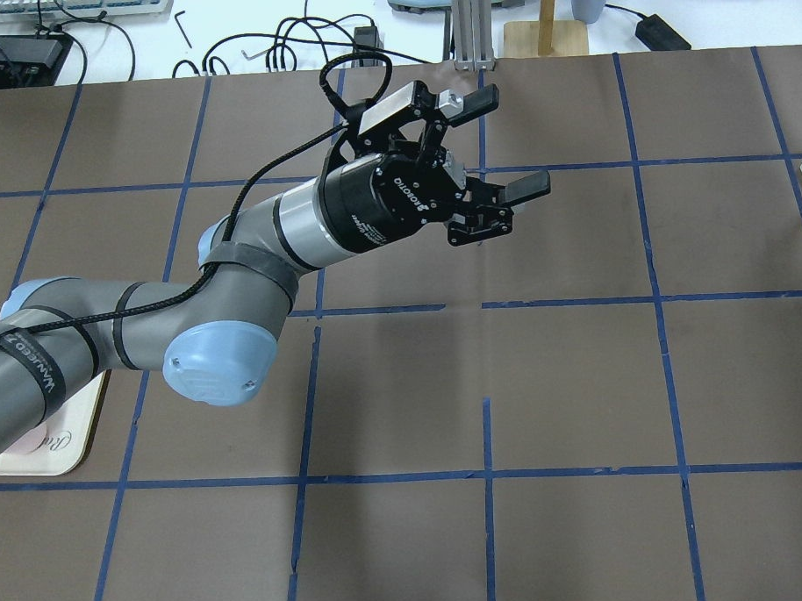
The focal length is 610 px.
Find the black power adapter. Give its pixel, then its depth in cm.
(14, 60), 121.3 cm
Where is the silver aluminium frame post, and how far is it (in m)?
(473, 19), 0.970 m
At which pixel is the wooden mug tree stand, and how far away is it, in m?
(547, 36), 1.148 m
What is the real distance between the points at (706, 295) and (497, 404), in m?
0.338
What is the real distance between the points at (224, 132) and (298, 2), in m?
0.430
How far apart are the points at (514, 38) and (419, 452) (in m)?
0.833
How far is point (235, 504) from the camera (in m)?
0.785
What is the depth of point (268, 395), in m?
0.844
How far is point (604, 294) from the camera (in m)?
0.879
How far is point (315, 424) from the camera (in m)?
0.828
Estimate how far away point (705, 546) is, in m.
0.738
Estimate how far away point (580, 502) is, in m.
0.765
